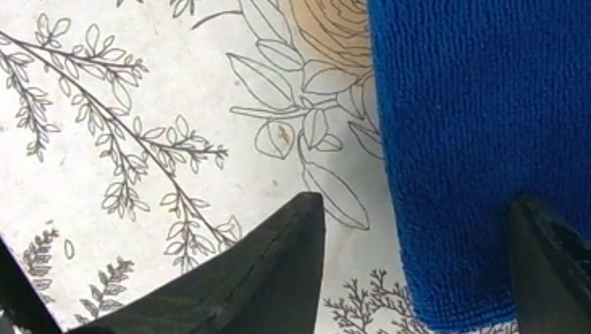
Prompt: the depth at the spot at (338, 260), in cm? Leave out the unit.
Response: 16.8

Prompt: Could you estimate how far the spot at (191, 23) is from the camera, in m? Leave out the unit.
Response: 0.159

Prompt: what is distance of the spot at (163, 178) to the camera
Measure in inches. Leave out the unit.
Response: 6.8

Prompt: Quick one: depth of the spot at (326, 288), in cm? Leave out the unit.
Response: 17.1

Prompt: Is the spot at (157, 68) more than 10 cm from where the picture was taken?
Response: yes

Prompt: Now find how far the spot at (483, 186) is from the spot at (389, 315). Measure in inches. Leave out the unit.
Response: 1.7

